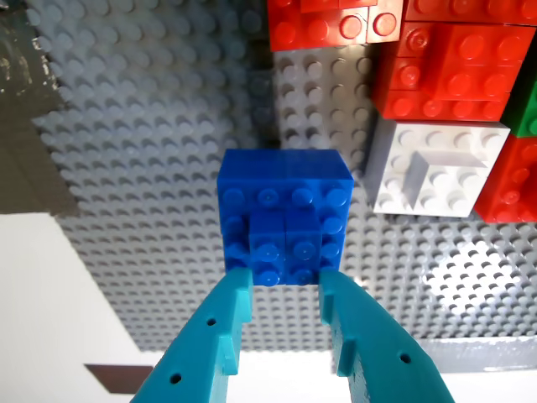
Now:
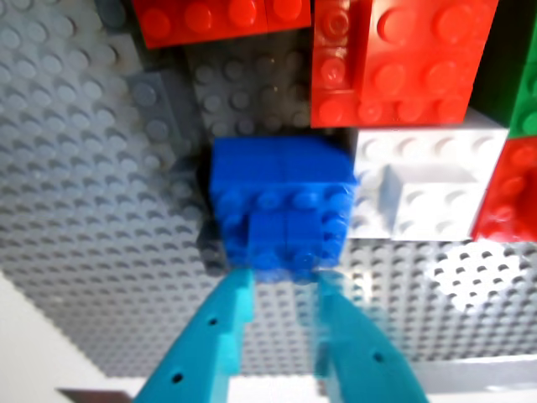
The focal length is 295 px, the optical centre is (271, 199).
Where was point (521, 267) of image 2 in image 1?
[525, 251]
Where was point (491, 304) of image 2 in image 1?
[496, 285]
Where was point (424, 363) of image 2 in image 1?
[432, 340]
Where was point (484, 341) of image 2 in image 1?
[487, 320]
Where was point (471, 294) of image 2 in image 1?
[481, 274]
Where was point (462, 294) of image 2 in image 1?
[473, 274]
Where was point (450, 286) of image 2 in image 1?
[463, 267]
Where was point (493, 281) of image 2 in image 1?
[500, 263]
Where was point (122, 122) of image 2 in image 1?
[212, 107]
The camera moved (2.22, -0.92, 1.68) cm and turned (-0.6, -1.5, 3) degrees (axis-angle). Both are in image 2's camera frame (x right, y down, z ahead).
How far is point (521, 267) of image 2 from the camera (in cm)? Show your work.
In image 1: (525, 251)
Lens distortion: small
Without the rotation = (525, 251) rotated by (0.6, 1.5, -3) degrees = (541, 235)
Shift in y = 235 - 267 = -32 px
Pixels from centre = 235 - 199 = 36 px
Depth = (focal length * move down - pixels from centre * move ahead) / shift = (295 * (-0.92) - 36 * 1.68) / (-32) = (-271.4 - 60.48) / (-32) = -331.88 / (-32) = 10.4 cm
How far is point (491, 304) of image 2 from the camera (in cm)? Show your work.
In image 1: (496, 285)
Lens distortion: small
Without the rotation = (496, 285) rotated by (0.6, 1.5, -3) degrees = (512, 271)
Shift in y = 271 - 304 = -33 px
Pixels from centre = 271 - 199 = 72 px
Depth = (focal length * move down - pixels from centre * move ahead) / shift = (295 * (-0.92) - 72 * 1.68) / (-33) = (-271.4 - 120.96) / (-33) = -392.36 / (-33) = 11.9 cm
